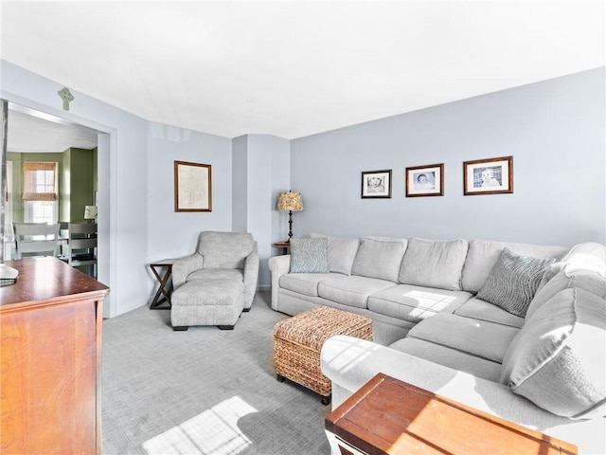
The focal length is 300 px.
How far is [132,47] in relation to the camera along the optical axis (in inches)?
86.8

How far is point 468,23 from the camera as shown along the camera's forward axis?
1929mm

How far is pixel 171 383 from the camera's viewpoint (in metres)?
2.15

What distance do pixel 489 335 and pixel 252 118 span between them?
131 inches

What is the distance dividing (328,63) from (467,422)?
2.48 meters

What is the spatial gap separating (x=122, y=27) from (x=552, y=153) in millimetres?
3527

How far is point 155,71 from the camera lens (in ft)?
8.44

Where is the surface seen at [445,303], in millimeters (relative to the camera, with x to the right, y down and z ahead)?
(1173, 627, 2494)

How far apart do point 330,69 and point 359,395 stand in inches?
97.2

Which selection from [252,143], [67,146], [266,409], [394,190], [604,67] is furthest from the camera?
[67,146]

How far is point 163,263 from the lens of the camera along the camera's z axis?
3.81 m

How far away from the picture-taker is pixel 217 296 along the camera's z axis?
3072 millimetres

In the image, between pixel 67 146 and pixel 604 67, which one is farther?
pixel 67 146

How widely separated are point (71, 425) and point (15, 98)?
8.92 feet

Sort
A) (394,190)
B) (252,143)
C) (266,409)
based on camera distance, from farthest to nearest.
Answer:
(252,143) → (394,190) → (266,409)

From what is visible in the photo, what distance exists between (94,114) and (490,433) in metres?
3.97

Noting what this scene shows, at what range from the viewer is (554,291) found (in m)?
1.40

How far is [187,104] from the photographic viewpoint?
11.0ft

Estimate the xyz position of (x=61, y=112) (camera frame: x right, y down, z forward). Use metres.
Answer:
(-2.28, -1.08, 2.85)

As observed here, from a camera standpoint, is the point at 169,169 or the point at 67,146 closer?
the point at 169,169

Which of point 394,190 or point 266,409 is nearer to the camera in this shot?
point 266,409

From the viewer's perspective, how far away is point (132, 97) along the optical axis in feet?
10.3

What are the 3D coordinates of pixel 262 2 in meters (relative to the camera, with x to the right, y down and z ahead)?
(-0.23, -1.29, 1.74)
